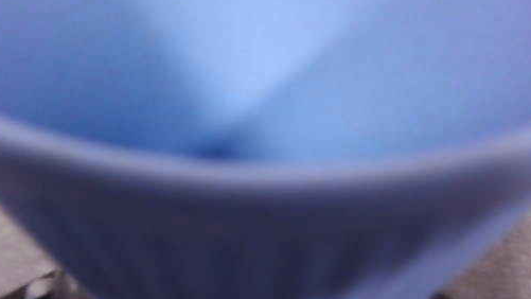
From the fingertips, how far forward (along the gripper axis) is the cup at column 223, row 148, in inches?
Estimated 1.1 in.
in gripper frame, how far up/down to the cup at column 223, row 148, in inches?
Move the gripper 1.2 in up.
